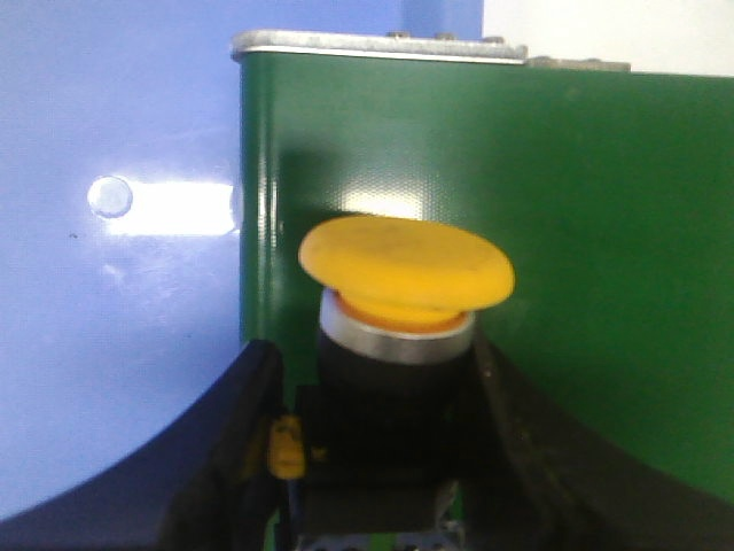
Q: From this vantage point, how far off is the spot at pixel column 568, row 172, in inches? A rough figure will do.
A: The camera is 7 in from the spot at pixel column 568, row 172.
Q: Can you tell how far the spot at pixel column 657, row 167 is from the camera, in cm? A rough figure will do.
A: About 17 cm.
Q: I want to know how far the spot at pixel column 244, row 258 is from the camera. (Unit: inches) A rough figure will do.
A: 6 in or so.
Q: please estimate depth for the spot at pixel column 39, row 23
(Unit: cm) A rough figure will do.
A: 21 cm or so.
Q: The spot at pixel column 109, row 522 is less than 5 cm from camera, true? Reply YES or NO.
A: NO
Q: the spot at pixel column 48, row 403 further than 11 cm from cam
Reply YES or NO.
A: YES
